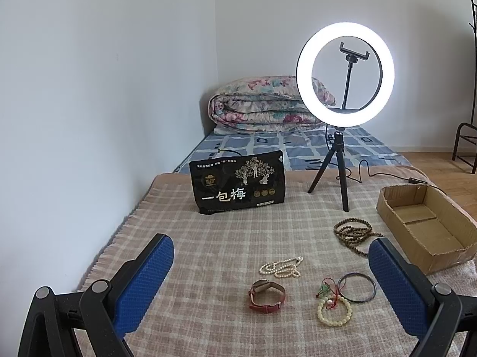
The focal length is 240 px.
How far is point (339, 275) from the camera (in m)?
0.385
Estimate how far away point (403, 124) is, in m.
1.837
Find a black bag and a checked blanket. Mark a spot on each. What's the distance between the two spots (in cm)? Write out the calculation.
Black bag: pixel (238, 186), depth ≈ 59.0 cm
Checked blanket: pixel (207, 346), depth ≈ 26.4 cm
Offset in the image plane ≈ 21.5 cm
Depth offset = 59.0 - 26.4 = 32.6 cm
Distance = √(offset in the image plane² + depth offset²) = √(21.5² + 32.6²) = 39.1 cm
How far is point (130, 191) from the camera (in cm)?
59.6
